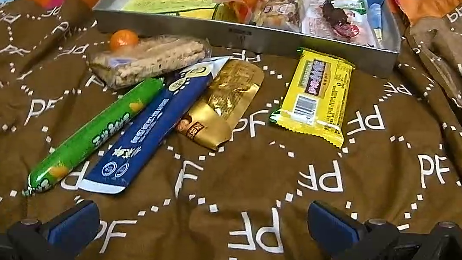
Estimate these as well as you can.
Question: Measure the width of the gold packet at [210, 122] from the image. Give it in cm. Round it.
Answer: About 4 centimetres.

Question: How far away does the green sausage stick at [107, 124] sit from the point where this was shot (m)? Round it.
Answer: Estimated at 0.23 metres.

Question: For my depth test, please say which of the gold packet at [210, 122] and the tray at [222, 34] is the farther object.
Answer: The tray is farther.

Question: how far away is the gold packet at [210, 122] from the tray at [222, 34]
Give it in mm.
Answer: 125 millimetres

